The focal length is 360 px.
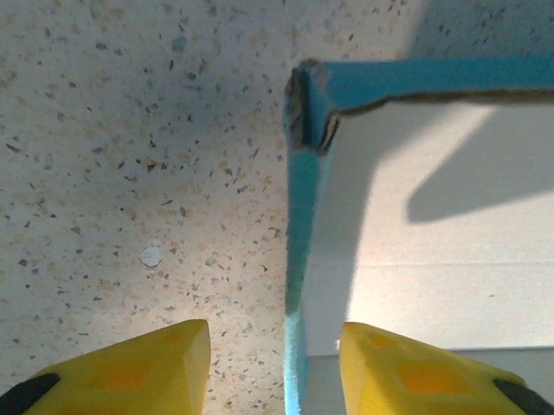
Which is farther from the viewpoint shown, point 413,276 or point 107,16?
point 413,276

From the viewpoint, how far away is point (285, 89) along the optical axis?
12.1cm

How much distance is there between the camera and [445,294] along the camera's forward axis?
0.550ft

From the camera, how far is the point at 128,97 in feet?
0.360

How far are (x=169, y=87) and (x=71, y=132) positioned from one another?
0.033 metres

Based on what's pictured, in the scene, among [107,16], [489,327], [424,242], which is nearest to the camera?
[107,16]

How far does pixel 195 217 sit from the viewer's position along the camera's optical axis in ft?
0.418

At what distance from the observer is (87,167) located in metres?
0.112

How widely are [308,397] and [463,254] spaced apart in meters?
0.095

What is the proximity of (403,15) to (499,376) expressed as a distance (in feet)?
0.383

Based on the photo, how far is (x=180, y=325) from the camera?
0.085 metres

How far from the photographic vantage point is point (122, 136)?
0.370ft

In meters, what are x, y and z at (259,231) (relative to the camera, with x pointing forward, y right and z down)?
(0.136, -0.007, 0.009)

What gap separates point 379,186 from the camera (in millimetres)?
139

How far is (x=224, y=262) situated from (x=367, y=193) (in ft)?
0.199

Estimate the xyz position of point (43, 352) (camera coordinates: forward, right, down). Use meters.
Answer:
(0.126, -0.084, 0.052)

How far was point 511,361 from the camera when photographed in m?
0.189

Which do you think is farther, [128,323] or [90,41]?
[128,323]

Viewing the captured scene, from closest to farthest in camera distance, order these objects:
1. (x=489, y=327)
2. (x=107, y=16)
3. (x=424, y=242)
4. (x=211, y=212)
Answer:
(x=107, y=16)
(x=211, y=212)
(x=424, y=242)
(x=489, y=327)

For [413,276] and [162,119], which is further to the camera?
[413,276]

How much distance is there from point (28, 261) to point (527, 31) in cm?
20.3

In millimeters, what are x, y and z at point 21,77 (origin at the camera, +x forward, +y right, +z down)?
(100, -73, -37)

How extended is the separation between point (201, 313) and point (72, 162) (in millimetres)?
72
